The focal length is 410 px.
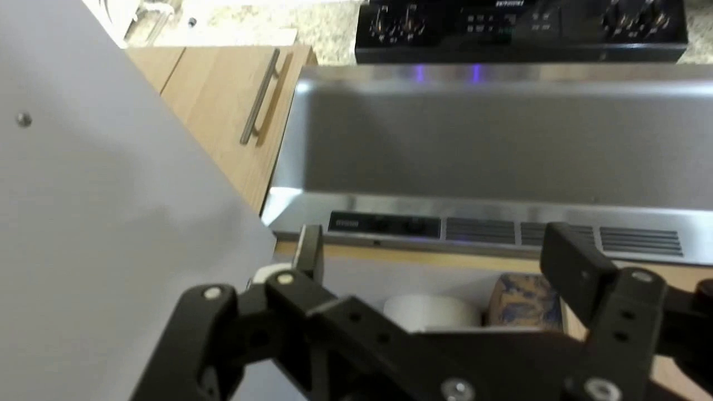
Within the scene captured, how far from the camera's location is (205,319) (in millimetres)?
96

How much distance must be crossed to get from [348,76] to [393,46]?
0.62 m

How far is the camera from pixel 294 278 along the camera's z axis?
0.12 metres

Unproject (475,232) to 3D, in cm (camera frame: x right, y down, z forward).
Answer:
(14.6, 3.9, 51.4)

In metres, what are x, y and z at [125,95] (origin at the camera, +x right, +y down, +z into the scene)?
(-0.170, -0.077, 0.298)

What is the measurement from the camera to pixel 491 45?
99.5 centimetres

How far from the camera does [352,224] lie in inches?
21.24

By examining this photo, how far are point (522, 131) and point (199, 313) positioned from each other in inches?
17.50

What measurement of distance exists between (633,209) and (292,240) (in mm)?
432

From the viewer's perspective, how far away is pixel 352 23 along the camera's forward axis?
123.9 cm

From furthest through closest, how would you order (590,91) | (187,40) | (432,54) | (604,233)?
(187,40)
(432,54)
(604,233)
(590,91)

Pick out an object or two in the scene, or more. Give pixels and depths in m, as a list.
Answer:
- patterned box (526, 303): 0.494 m
- stove panel (518, 28): 1.000 m

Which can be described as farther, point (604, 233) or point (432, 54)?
point (432, 54)

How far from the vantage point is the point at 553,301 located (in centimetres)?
48.9

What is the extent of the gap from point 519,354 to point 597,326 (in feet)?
0.06

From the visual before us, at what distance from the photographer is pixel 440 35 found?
3.358ft

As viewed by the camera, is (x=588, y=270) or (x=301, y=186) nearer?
(x=588, y=270)

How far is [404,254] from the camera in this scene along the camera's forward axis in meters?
0.53
